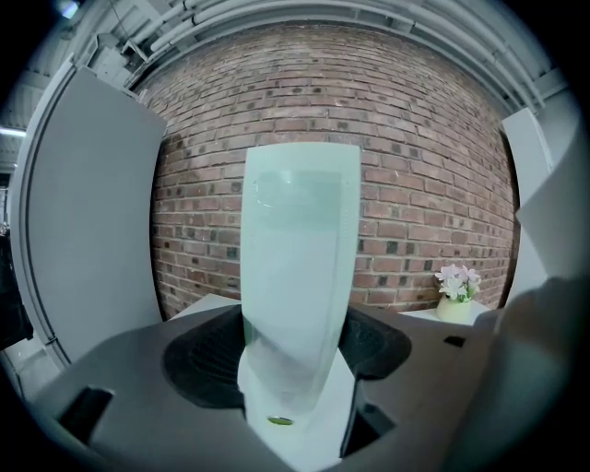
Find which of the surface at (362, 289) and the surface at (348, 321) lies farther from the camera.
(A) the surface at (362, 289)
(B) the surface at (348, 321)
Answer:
A
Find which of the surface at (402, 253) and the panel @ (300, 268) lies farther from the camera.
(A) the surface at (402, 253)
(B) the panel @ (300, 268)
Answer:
A
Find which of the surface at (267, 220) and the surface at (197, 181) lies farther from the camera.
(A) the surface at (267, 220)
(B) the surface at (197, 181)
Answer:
B
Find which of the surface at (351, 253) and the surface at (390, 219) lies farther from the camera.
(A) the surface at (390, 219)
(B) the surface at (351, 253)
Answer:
A
